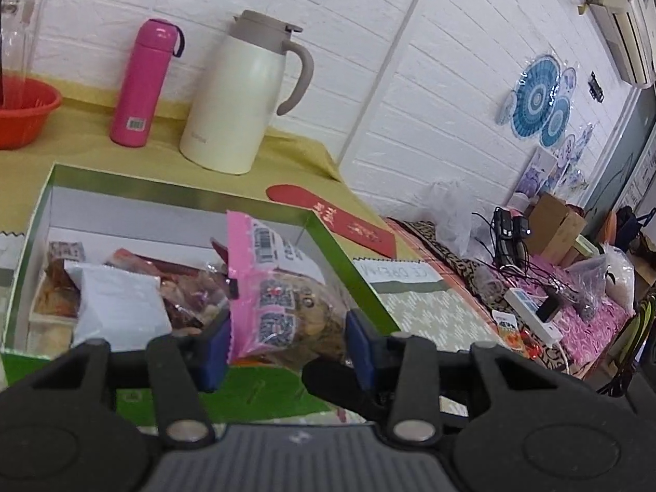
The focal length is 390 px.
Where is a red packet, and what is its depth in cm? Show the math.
Pixel: (375, 238)
Edges: (271, 187), (396, 249)
Span in pixels = √((396 - 271)² + (249 - 187)²) = 140 px
Actual span ≈ 22.9 cm
Depth = focal length × actual span / span in pixels = 390 × 22.9 / 140 = 63.8 cm
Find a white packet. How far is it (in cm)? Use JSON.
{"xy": [122, 306], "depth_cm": 21.7}
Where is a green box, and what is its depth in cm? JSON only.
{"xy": [90, 205], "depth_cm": 32.1}
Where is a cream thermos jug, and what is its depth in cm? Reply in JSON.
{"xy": [234, 105], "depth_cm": 56.6}
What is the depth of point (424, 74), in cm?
83.8
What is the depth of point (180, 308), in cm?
27.0
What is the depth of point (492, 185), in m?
1.246
